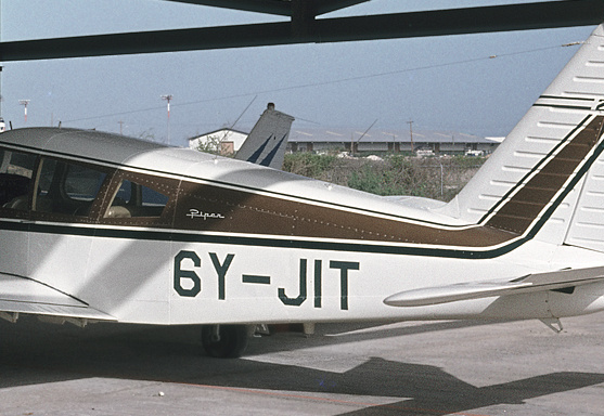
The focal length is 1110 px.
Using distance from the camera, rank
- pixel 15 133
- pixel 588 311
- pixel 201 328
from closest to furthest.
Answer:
pixel 588 311
pixel 15 133
pixel 201 328

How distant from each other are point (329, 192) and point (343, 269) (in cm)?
69

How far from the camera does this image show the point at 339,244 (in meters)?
8.51

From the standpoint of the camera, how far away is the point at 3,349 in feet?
39.3

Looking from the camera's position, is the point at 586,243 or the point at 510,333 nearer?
the point at 586,243

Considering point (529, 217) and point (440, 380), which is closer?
point (529, 217)

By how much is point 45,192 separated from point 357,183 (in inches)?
1048

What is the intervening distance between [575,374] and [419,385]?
5.30 feet

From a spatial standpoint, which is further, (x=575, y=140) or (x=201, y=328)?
(x=201, y=328)

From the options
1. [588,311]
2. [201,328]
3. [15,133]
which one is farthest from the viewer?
[201,328]

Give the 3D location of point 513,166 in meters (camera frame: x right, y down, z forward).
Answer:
(1.57, -0.31, 8.50)

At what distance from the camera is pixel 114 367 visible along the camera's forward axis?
10798mm

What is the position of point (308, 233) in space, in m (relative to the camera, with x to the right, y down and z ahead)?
(0.05, 0.20, 8.62)

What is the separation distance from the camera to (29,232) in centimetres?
952

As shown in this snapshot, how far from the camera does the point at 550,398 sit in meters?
9.33

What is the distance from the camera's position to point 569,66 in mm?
8402

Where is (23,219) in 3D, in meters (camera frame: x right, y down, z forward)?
(-2.42, 0.10, 9.56)

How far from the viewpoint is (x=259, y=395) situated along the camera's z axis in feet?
30.8

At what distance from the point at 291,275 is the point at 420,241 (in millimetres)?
1045

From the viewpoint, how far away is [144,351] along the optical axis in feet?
38.9

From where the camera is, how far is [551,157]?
8.34 meters

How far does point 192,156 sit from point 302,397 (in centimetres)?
226

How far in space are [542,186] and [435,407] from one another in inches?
76.4
